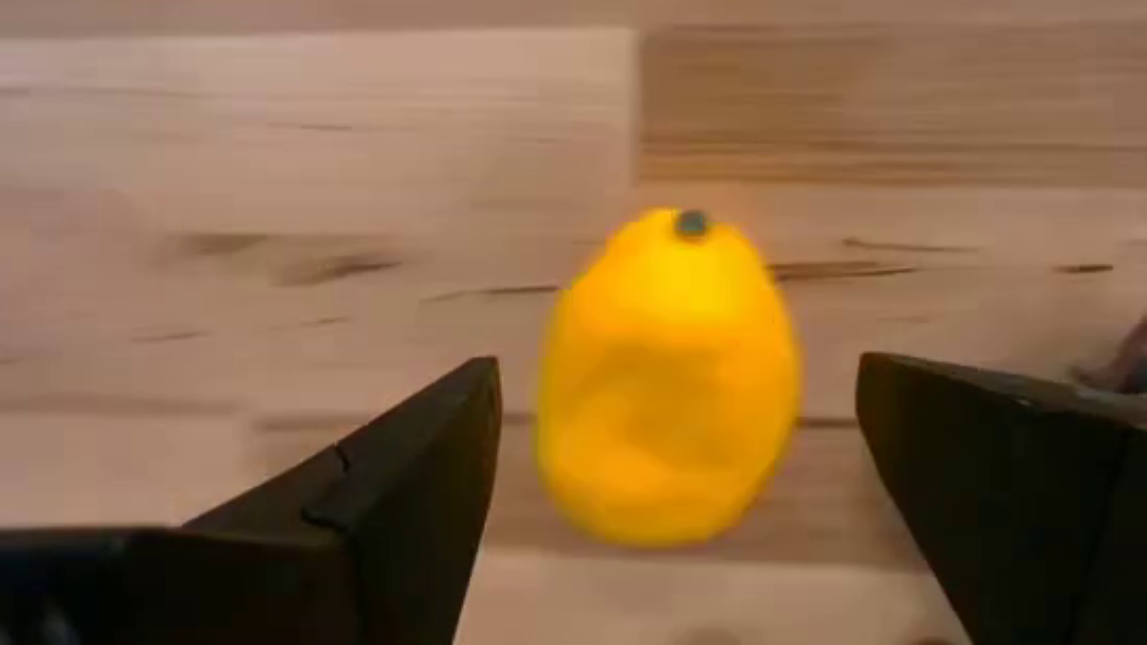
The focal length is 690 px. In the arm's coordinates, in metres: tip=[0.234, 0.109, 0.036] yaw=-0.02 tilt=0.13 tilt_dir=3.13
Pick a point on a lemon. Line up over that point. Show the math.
Lemon: pixel (669, 377)
Spot straight below the gripper: (687, 339)
Error right in the image ~ -0.003 m
Error up in the image ~ -0.007 m
Image right, in the arm's axes = (cos(yaw), sin(yaw)) = (cos(-0.02), sin(-0.02)) = (1.000, -0.020)
Image up, in the arm's axes = (-sin(yaw), cos(yaw)) = (0.020, 1.000)
Move = error right * image right + error up * image up = -0.003 * (1.000, -0.020) + (-0.007) * (0.020, 1.000) = (-0.003, -0.007) m
Target = tip + move = (0.234, 0.109) + (-0.003, -0.007) = (0.231, 0.102) m
Distance to move = sqrt((-0.003)**2 + (-0.007)**2) = 0.008 m
Lined up before the move (within 0.02 m)? 0.008 < 0.02, so yes
